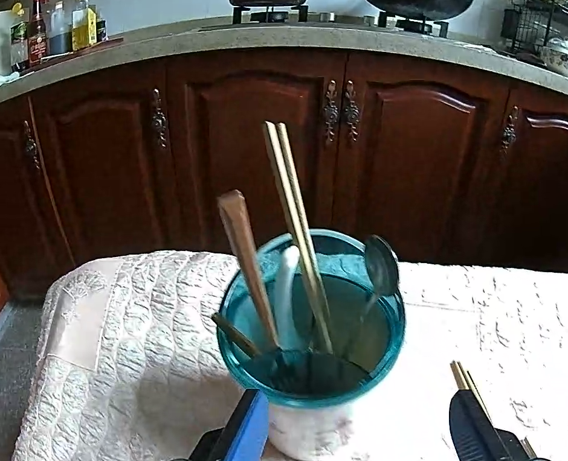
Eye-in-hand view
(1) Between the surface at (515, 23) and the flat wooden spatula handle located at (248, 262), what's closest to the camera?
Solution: The flat wooden spatula handle located at (248, 262)
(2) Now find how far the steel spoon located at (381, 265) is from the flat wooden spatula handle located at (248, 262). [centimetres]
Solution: 9.6 cm
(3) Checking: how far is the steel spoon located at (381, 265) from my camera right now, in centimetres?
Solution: 22.9 cm
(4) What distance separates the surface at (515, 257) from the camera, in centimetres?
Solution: 98.6 cm
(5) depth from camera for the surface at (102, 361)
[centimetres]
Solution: 32.0 cm
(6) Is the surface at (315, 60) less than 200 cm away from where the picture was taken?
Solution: Yes
